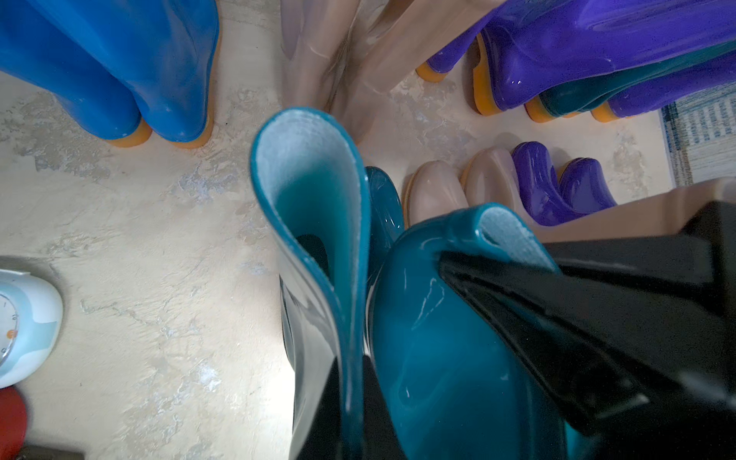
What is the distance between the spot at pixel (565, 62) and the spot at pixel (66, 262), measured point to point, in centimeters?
Around 62.0 cm.
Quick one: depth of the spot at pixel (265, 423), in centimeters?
Around 30.1 cm.
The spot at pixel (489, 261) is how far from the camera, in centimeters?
Around 10.3 cm.
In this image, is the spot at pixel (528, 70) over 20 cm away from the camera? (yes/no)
Yes.
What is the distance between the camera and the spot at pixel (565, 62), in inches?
Around 12.5 in.
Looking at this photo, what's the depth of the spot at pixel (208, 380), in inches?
Around 11.6 in.
